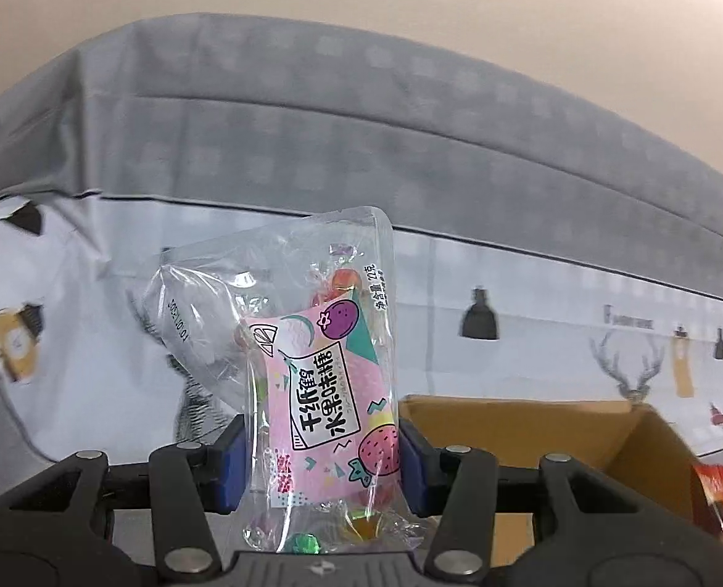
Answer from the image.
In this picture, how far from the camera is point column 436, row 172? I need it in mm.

about 554 millimeters

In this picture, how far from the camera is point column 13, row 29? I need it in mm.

about 499 millimeters

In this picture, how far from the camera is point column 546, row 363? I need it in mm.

about 579 millimeters

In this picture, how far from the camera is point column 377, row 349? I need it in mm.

about 137 millimeters

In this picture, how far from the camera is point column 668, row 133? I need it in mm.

about 767 millimeters

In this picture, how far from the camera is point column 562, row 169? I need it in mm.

about 599 millimeters

